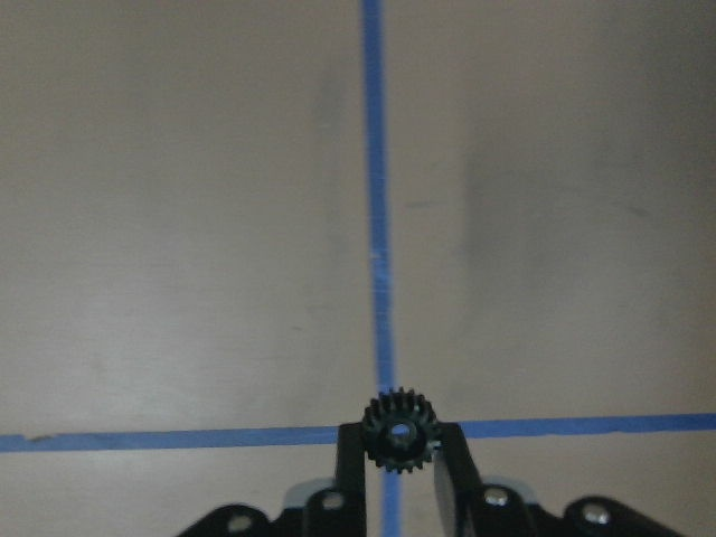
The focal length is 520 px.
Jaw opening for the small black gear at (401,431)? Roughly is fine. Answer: 2 centimeters
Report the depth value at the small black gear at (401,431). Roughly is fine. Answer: 15 centimeters
